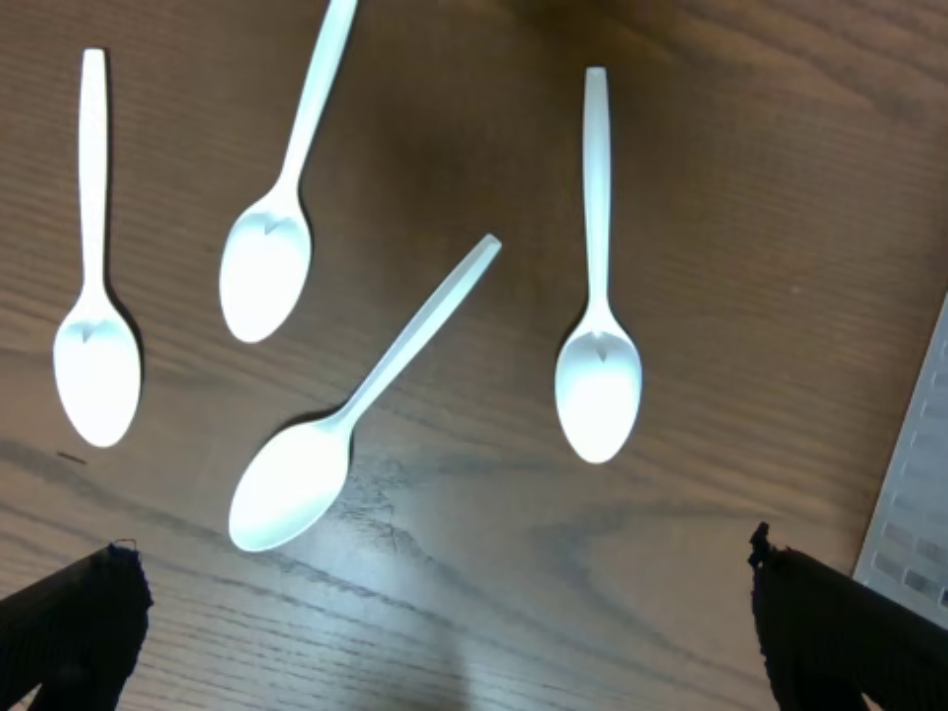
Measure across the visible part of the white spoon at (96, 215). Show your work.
True span ~ 17.0 cm
Edge pixels: (96, 50), (96, 445)
Apparent span = 445 - 50 = 395 px
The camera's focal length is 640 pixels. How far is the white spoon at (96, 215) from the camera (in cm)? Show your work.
Depth = focal length * true span / apparent span = 640 * 17.0 / 395 = 27.5 cm
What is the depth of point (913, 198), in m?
0.28
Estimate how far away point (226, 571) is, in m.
0.29
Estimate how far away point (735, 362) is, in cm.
28.2
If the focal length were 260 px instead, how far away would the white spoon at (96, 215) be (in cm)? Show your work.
Depth = focal length * true span / apparent span = 260 * 17.0 / 395 = 11.2 cm
